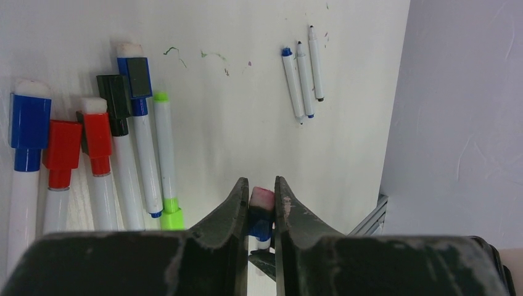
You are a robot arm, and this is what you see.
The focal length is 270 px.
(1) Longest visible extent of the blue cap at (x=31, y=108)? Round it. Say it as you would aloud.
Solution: three centimetres
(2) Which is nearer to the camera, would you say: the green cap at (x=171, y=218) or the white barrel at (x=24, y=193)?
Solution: the white barrel
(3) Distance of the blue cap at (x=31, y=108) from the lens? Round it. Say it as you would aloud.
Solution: twelve centimetres
